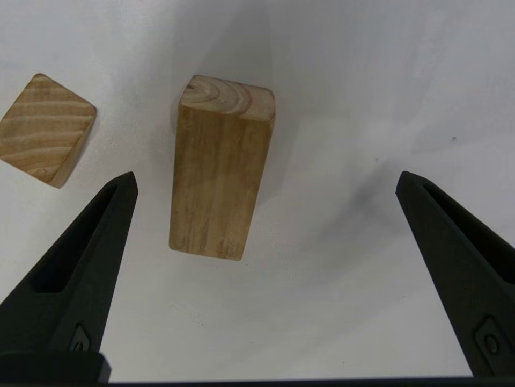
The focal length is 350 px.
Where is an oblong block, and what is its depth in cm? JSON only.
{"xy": [220, 171], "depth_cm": 11.3}
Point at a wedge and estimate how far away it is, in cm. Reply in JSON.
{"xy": [40, 129], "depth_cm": 12.8}
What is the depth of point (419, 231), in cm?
11.2
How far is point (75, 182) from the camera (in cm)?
15.9
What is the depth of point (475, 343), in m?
0.08
